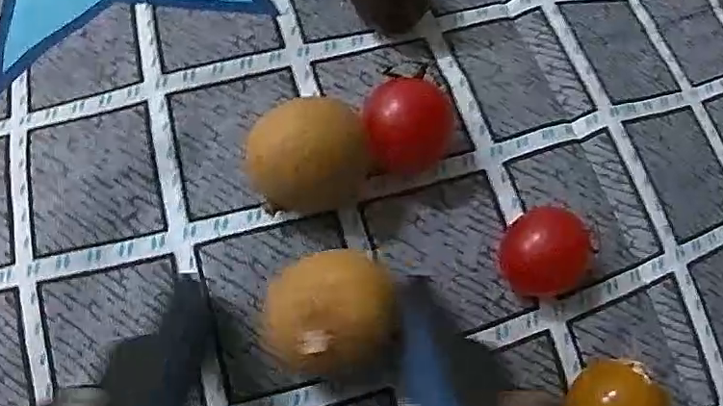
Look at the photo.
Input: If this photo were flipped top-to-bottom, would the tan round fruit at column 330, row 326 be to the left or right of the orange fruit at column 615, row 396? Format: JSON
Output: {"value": "left"}
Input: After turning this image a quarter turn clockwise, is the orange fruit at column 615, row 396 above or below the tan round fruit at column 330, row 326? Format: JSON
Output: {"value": "below"}
